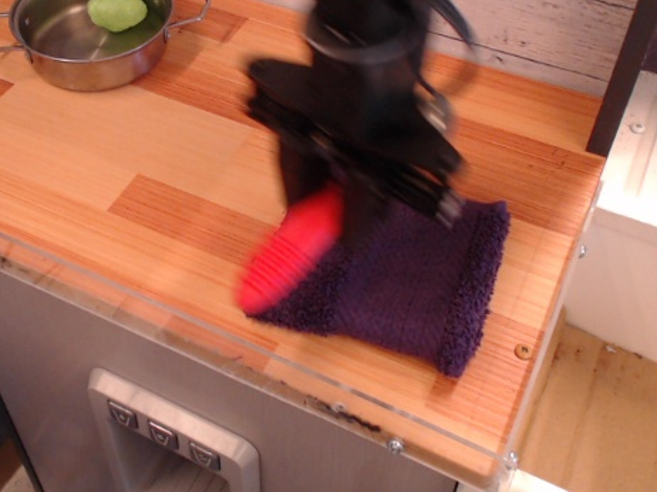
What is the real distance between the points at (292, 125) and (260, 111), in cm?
2.2
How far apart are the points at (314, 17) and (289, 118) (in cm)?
6.0
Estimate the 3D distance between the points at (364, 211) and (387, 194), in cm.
1.2
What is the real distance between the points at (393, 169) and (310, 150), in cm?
3.7
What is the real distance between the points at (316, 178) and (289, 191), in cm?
1.5
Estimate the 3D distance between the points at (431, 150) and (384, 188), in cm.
2.8
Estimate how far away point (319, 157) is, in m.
0.382
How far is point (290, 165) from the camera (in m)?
0.369
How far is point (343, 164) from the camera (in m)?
0.361
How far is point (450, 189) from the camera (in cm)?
34.1
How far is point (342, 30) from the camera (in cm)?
30.8
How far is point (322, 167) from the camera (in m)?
0.388
